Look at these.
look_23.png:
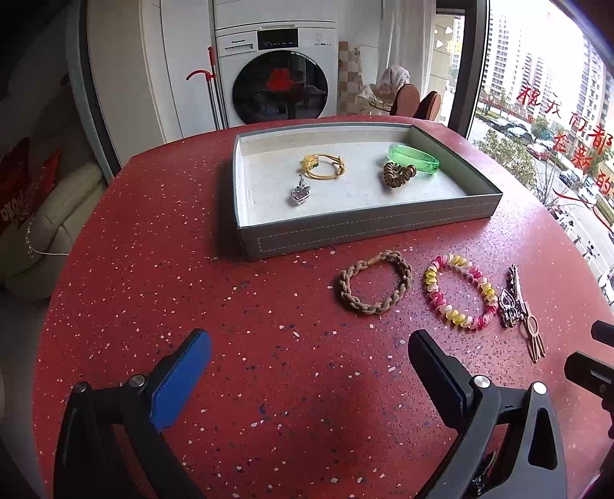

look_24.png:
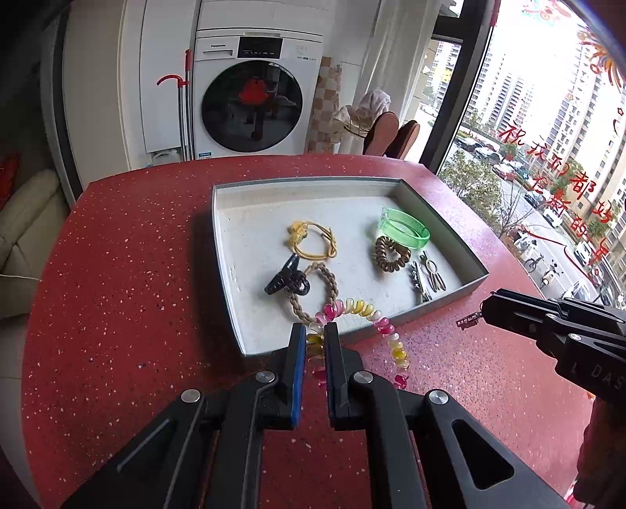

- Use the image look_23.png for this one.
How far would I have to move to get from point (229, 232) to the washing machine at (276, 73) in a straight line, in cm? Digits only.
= 112.1
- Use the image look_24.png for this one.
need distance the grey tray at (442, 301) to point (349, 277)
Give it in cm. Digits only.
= 9.8
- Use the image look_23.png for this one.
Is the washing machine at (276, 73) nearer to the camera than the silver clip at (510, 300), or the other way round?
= silver clip
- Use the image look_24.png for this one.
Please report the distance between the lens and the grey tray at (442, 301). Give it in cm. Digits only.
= 21.7
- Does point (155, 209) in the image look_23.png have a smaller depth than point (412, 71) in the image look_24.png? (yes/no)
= yes
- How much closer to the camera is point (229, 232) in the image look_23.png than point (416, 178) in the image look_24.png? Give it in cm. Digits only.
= 25.5
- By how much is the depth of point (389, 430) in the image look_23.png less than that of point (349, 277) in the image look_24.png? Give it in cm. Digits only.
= 13.6
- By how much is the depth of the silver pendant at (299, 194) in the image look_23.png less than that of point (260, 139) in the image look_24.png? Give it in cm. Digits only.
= 85.2
